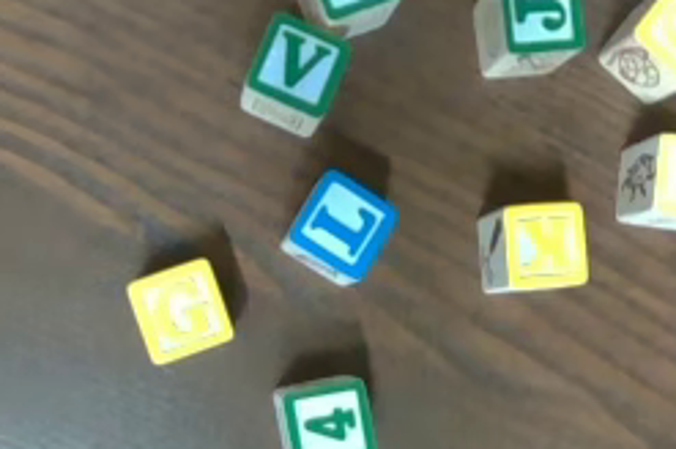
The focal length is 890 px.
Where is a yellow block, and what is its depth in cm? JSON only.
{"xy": [182, 308], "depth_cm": 31.1}
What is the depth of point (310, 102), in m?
0.32
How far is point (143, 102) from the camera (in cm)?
34.0
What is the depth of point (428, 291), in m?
0.35
